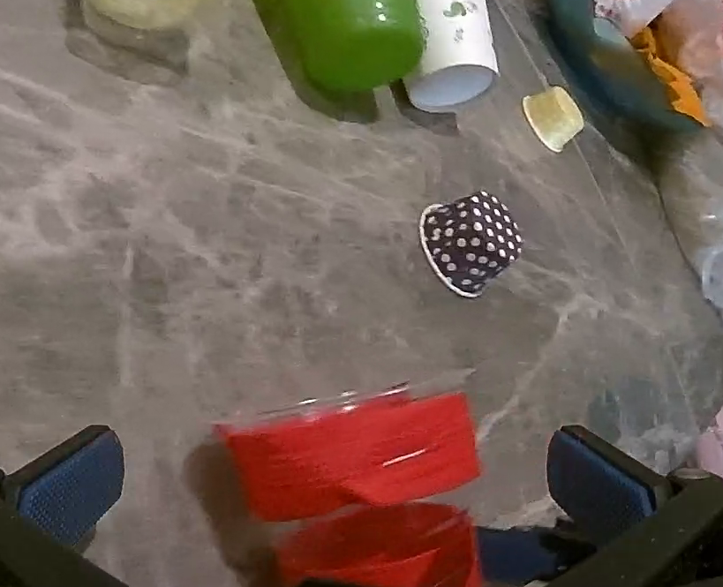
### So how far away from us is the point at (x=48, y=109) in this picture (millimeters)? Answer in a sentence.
The depth of the point at (x=48, y=109) is 198 mm.

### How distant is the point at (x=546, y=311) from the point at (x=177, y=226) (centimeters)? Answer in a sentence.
Between the point at (x=177, y=226) and the point at (x=546, y=311), the distance is 22.6 cm.

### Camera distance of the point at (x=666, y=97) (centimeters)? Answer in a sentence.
The z-distance from the camera to the point at (x=666, y=97) is 54.6 cm.

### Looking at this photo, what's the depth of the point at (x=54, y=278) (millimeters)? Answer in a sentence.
The point at (x=54, y=278) is at a depth of 178 mm.

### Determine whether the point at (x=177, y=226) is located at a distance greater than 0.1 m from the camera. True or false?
true

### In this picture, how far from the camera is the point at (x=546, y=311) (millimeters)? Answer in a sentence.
From where the picture was taken, the point at (x=546, y=311) is about 366 mm away.

